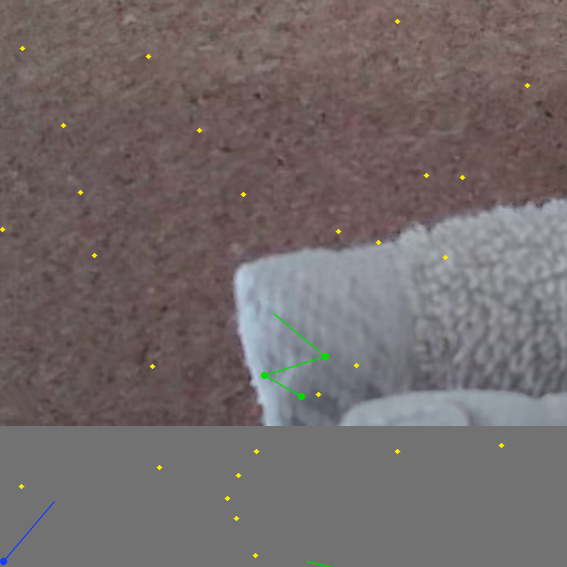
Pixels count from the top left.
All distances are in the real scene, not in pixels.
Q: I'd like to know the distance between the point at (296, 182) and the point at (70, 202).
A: About 34 millimeters apart.
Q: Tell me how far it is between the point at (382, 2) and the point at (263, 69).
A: Best guess: 20 millimeters.
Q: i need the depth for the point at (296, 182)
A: 141 millimeters, roughly.
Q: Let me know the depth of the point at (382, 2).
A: 145 millimeters from the camera.
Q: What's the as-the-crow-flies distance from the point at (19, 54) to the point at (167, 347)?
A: About 51 millimeters.
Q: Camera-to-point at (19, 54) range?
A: The depth is 148 millimeters.
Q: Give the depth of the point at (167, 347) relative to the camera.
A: Roughly 139 millimeters.
